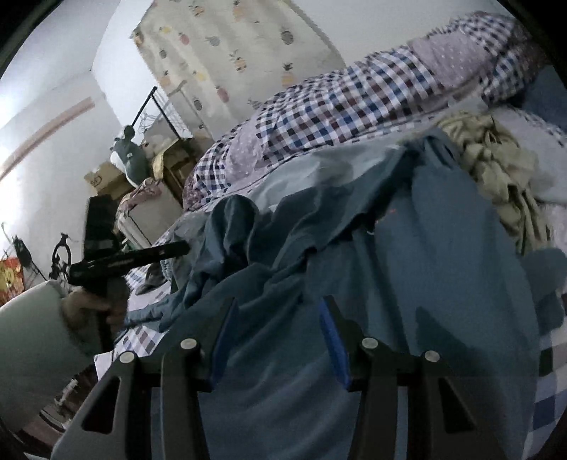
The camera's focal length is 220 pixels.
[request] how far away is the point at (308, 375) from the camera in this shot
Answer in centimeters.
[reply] Maybe 15.3 centimeters.
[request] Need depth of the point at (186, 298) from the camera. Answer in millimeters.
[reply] It's about 302 millimeters away.
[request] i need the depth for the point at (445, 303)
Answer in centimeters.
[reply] That's 11.6 centimeters.
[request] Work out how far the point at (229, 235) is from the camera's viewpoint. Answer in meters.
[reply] It's about 0.291 meters away.
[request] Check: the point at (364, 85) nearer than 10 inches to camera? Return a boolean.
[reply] False
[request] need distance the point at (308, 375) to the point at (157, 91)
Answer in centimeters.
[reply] Roughly 196.4 centimeters.
